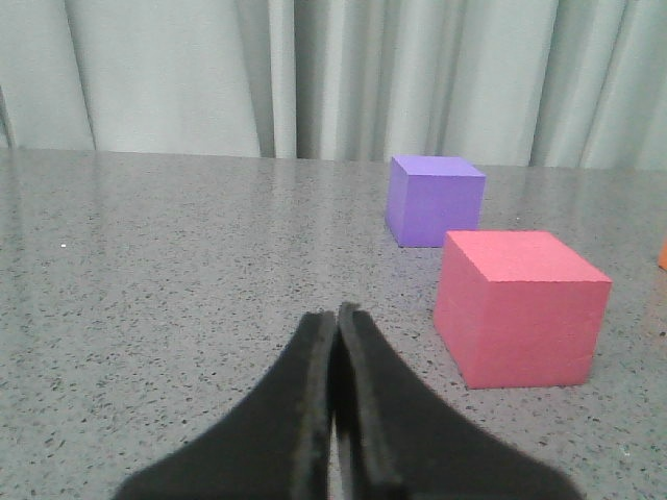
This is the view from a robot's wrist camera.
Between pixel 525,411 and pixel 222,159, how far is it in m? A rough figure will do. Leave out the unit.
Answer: 0.47
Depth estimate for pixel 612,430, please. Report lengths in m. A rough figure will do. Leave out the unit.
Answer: 0.23
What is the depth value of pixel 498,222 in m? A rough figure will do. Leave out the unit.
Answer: 0.47
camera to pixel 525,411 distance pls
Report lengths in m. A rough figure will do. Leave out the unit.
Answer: 0.24
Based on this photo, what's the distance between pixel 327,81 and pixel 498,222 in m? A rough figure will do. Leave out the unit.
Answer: 0.29
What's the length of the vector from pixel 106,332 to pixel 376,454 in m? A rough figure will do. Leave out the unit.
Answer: 0.25
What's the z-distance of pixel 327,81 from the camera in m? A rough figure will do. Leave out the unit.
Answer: 0.63
